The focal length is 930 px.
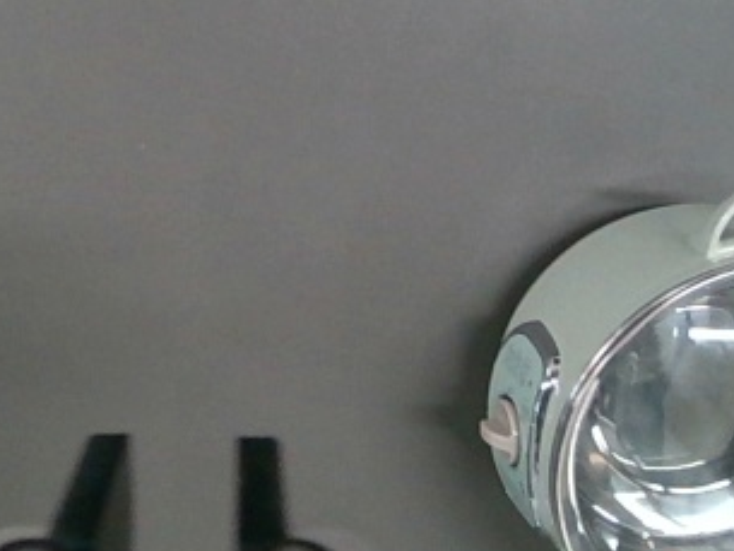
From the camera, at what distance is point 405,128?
61.2cm

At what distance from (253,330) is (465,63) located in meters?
0.226

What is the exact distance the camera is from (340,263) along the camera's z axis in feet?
2.076

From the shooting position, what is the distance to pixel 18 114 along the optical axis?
1.880 feet

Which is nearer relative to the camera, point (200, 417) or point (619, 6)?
point (619, 6)

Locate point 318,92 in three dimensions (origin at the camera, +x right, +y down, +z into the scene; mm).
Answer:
(-31, -118, 597)

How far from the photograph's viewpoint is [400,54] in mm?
597

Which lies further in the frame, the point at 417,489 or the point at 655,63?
the point at 417,489

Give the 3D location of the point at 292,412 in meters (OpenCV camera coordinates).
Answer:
(-0.053, 0.094, 0.660)

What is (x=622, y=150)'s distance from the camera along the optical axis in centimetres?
63.6

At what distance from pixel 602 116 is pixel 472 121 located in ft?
0.278

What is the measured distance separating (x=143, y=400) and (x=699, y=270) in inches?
14.21

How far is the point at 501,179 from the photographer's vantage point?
0.631 meters

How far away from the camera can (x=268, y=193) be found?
612 mm

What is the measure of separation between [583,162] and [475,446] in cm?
21.1

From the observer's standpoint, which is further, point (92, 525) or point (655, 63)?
point (655, 63)

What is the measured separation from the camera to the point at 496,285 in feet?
2.140
